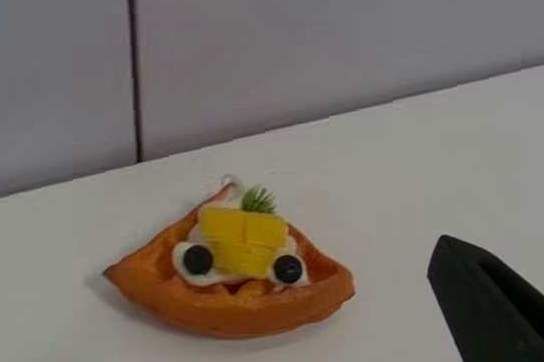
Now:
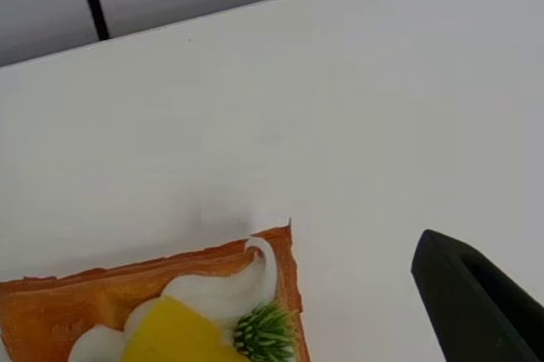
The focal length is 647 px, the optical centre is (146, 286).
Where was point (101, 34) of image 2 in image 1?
[139, 157]
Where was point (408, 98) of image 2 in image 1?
[322, 184]
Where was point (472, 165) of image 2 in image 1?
[364, 215]
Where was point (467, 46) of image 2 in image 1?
[351, 158]
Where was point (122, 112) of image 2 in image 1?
[156, 199]
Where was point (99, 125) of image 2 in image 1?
[143, 206]
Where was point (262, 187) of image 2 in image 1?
hidden
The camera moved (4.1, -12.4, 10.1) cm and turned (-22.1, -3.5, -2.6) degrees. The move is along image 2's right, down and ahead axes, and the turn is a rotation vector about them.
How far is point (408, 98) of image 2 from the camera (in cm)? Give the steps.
In image 1: (322, 184)
Lens distortion: small
Without the rotation = (322, 184) rotated by (22.1, 3.5, 2.6) degrees = (408, -98)
Parallax in y = -98 - 98 = -196 px
Pixels from centre = -98 - 286 = -384 px
Depth = (focal length · move down - pixels from centre · move ahead) / parallax = (647 · (-12.4) - (-384) · 10.1) / (-196) = (-8022.8 - (-3878.4)) / (-196) = -4144.4 / (-196) = 21.1 cm
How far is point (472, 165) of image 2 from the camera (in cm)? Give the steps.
In image 1: (364, 215)
Lens distortion: small
Without the rotation = (364, 215) rotated by (22.1, 3.5, 2.6) degrees = (451, -56)
Parallax in y = -56 - 165 = -221 px
Pixels from centre = -56 - 286 = -342 px
Depth = (focal length · move down - pixels from centre · move ahead) / parallax = (647 · (-12.4) - (-342) · 10.1) / (-221) = (-8022.8 - (-3454.2)) / (-221) = -4568.6 / (-221) = 20.7 cm
